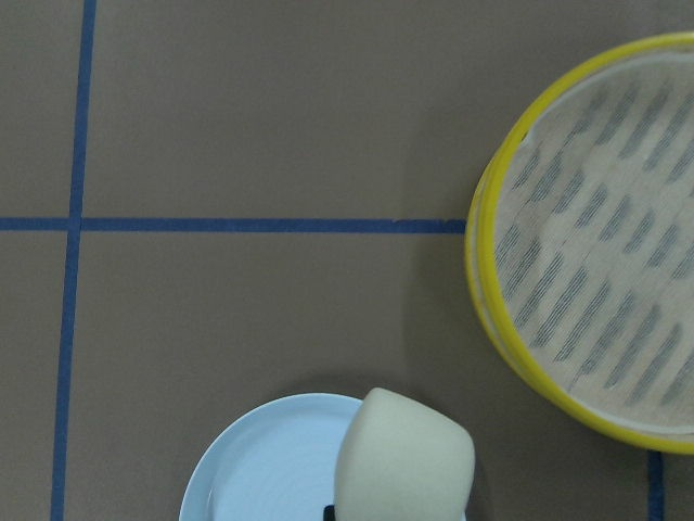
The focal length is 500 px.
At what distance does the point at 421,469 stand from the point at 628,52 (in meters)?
0.249

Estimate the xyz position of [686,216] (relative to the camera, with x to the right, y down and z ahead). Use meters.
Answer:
(0.203, -0.028, 0.300)

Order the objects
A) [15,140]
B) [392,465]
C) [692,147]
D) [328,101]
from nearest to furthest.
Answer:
1. [392,465]
2. [692,147]
3. [328,101]
4. [15,140]

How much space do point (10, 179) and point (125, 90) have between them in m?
0.112

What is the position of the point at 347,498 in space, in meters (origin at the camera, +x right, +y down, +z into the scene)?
(0.000, 0.076, 0.162)

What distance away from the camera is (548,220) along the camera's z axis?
0.307 metres

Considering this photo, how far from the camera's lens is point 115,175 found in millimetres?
371

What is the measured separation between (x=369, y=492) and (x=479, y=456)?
192 mm

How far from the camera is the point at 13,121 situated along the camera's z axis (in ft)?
1.261

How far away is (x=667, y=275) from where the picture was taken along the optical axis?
11.75 inches

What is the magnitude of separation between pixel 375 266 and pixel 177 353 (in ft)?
0.502

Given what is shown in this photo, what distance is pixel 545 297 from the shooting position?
0.304m

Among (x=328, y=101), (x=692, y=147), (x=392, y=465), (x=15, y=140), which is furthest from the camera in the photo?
(x=15, y=140)

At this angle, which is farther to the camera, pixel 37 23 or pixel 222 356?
pixel 37 23

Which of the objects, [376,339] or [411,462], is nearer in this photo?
[411,462]

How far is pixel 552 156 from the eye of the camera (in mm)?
310

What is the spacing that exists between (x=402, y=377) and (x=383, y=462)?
0.577ft

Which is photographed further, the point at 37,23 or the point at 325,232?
the point at 37,23

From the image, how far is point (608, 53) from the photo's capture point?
0.274m

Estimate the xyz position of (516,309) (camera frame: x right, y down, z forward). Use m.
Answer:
(0.103, 0.029, 0.305)

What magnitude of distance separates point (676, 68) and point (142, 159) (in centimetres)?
35.4

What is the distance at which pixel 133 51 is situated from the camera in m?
0.377

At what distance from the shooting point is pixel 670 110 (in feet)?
0.997
